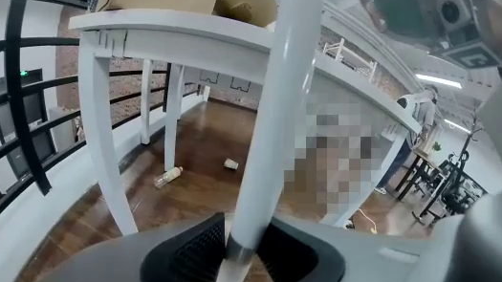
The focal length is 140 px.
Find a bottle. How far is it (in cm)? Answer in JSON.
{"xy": [168, 176], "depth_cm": 84.8}
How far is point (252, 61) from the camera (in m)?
0.199
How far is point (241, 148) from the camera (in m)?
1.538
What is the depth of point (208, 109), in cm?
255.5
